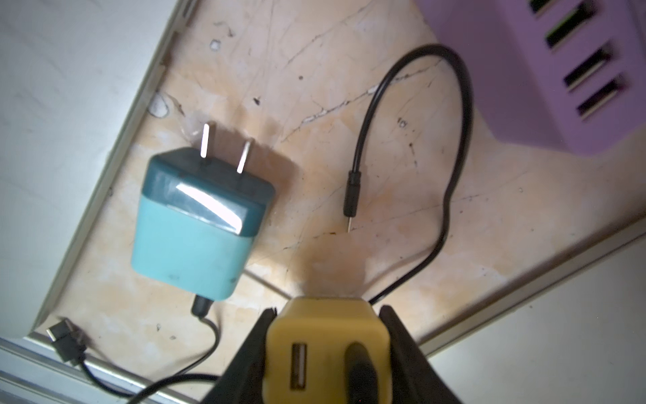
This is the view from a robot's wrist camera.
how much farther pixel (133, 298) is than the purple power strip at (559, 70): 6.2 cm.
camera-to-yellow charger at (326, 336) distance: 7.4 cm.
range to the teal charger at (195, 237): 7.9 cm.
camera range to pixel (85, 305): 12.2 cm.
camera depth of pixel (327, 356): 7.3 cm.
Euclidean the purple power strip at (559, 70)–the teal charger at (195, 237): 11.7 cm.
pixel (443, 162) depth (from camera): 9.8 cm.
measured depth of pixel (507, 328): 11.5 cm.
